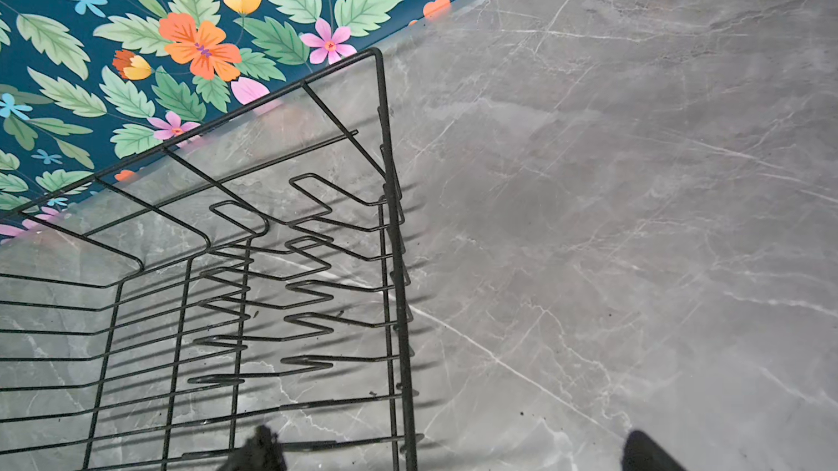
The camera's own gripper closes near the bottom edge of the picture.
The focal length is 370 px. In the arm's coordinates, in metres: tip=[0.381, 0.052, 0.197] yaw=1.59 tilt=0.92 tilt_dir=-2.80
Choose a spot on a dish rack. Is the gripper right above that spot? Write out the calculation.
Dish rack: pixel (190, 309)
Going straight down, the gripper lands at: (546, 418)
Error right in the picture ≈ -0.361 m
Error up in the picture ≈ 0.095 m
Picture right, in the arm's axes = (cos(yaw), sin(yaw)) = (cos(1.59), sin(1.59)) = (-0.019, 1.000)
Picture up, in the arm's axes = (-sin(yaw), cos(yaw)) = (-1.000, -0.019)
Move = error right * picture right + error up * picture up = -0.361 * (-0.019, 1.000) + 0.095 * (-1.000, -0.019) = (-0.088, -0.363) m
Target = tip + move = (0.381, 0.052) + (-0.088, -0.363) = (0.293, -0.311) m
Length of the move = sqrt((-0.088)^2 + (-0.363)^2) = 0.374 m
Lined up (within 0.02 m)? 0.374 >= 0.02, so no
